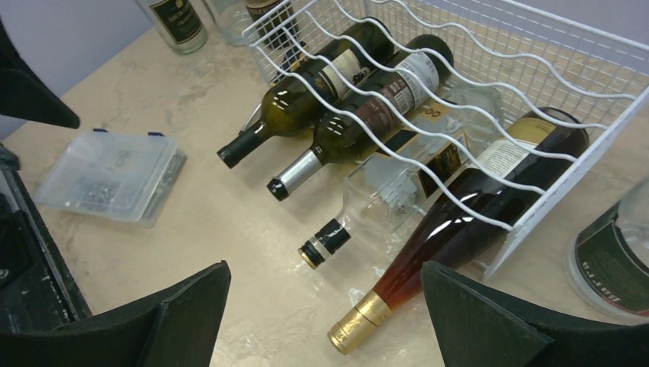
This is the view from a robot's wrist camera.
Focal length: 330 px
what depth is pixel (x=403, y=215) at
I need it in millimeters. 361 mm
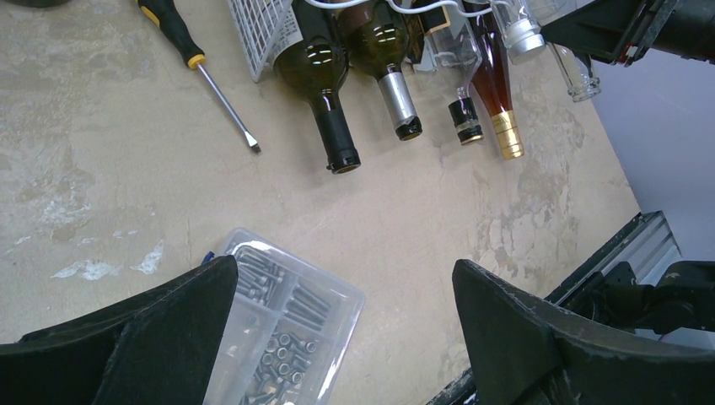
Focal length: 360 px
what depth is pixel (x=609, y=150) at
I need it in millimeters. 690 mm
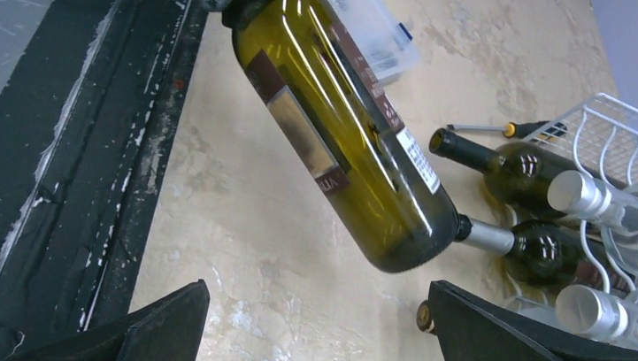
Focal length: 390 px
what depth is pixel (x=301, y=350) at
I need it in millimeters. 326 mm
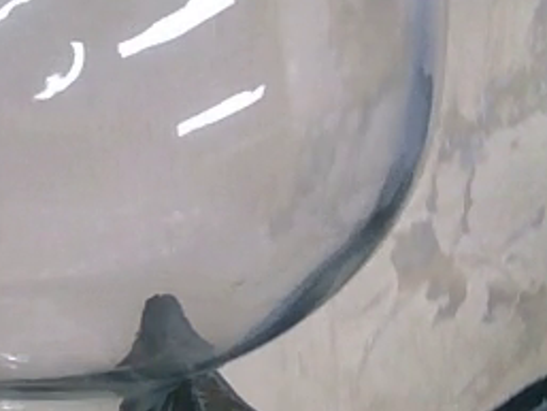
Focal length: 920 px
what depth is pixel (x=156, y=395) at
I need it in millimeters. 105 mm
